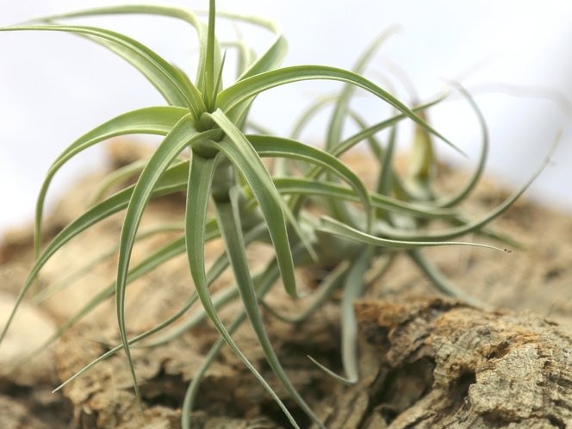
**Estimate the camera's range to point (431,422). Use a full sentence.**
Point (431,422) lies at roughly 9.9 in from the camera.

**Estimate the camera's range to the rosette of leaves at (240,193). Use a full sentence.**
The rosette of leaves at (240,193) lies at roughly 11.3 in from the camera.

**Estimate the camera's range to the narrow green leaf at (136,211). Use a full sentence.**
The narrow green leaf at (136,211) lies at roughly 9.5 in from the camera.

**Estimate the camera's range to point (538,365). Use a full sentence.**
Point (538,365) lies at roughly 9.6 in from the camera.

**Estimate the camera's range to point (554,390). Use a full sentence.**
Point (554,390) lies at roughly 9.3 in from the camera.

**Estimate the camera's range to point (239,376). Use a full sentence.**
Point (239,376) lies at roughly 11.9 in from the camera.

